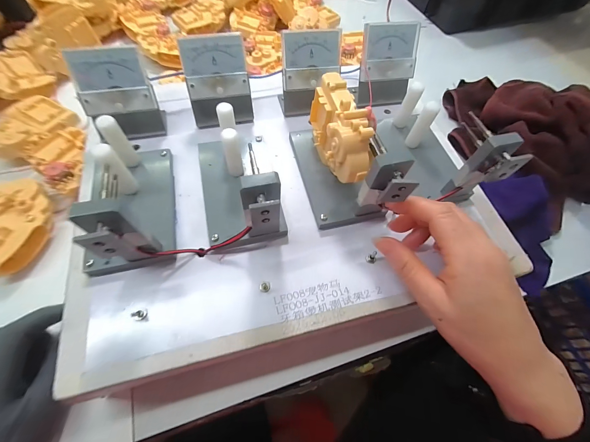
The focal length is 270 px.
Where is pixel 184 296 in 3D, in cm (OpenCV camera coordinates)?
(-9.0, 6.1, 22.1)

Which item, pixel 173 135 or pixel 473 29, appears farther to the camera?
pixel 473 29

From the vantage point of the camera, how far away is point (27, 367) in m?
0.216

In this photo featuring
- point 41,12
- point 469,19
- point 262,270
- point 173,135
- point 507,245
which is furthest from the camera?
point 469,19

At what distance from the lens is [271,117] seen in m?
0.324

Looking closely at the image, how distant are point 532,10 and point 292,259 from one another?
0.781 m

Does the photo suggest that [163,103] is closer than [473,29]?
Yes

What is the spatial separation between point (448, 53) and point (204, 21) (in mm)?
466

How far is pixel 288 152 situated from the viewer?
298 mm

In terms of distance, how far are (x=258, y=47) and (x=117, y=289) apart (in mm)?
409

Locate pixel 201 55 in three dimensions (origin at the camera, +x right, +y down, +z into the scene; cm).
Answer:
(-9.3, -16.4, 26.9)

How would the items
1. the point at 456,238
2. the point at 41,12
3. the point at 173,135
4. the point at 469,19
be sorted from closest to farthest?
the point at 456,238
the point at 173,135
the point at 41,12
the point at 469,19

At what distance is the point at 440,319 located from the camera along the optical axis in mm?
195

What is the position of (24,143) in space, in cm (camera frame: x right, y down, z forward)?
(-32.2, -9.3, 32.3)

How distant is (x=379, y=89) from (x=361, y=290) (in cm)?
24.9

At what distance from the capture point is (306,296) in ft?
0.741

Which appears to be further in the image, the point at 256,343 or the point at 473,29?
the point at 473,29

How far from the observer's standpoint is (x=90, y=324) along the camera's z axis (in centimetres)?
20.6

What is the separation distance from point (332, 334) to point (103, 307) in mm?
208

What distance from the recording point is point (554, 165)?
35.7 centimetres

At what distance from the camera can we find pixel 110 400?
0.791 feet

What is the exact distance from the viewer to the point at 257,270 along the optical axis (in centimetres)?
23.3

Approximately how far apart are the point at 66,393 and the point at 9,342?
0.079 meters
